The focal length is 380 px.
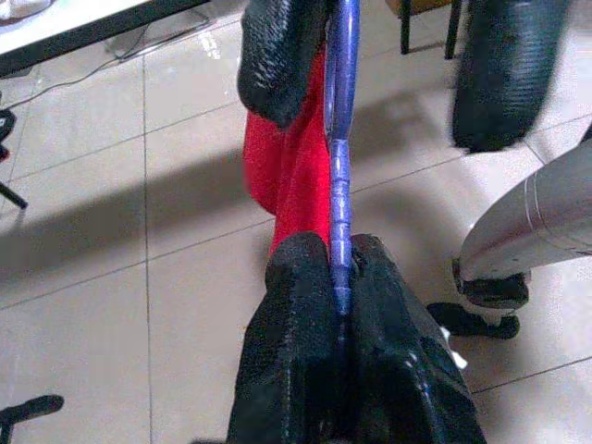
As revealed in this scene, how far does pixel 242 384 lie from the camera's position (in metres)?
0.062

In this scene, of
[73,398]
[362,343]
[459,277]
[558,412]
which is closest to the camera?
[362,343]

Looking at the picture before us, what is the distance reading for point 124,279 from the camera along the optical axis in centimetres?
101.1

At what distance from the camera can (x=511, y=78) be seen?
2.59 inches

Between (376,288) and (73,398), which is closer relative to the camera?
(376,288)

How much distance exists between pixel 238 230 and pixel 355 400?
0.980 metres

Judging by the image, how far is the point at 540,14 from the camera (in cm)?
6.6

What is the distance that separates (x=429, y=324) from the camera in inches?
2.60

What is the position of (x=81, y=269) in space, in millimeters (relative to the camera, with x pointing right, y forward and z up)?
(-609, 1056, -134)

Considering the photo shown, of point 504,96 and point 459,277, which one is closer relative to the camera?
point 504,96

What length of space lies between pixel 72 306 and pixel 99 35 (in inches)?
34.19

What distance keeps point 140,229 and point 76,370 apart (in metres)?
0.390

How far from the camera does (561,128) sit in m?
0.992

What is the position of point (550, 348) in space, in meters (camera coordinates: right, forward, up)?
(0.498, 0.743, -0.250)

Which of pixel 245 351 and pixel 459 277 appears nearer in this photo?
pixel 245 351

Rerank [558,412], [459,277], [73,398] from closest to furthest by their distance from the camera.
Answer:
[459,277] < [558,412] < [73,398]

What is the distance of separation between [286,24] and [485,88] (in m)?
0.039

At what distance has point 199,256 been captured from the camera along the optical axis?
100.8cm

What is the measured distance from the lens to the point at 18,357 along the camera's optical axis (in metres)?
0.955

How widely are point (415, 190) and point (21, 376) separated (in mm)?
1098

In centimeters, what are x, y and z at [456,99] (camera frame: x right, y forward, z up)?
(3.1, 7.3, 2.4)

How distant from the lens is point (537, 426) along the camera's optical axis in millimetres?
689

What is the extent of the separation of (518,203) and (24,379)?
3.674ft
